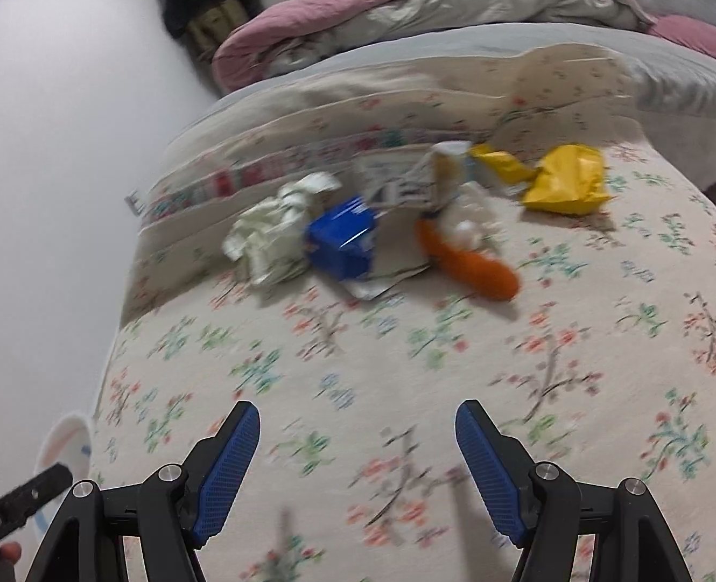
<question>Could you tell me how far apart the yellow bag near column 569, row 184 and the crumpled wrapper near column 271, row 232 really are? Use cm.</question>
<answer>It's about 22.1 cm.</answer>
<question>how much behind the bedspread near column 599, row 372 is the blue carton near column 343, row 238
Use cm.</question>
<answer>Around 7.7 cm deeper.</answer>
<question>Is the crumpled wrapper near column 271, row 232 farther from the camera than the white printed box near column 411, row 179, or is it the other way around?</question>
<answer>The crumpled wrapper is further away.</answer>
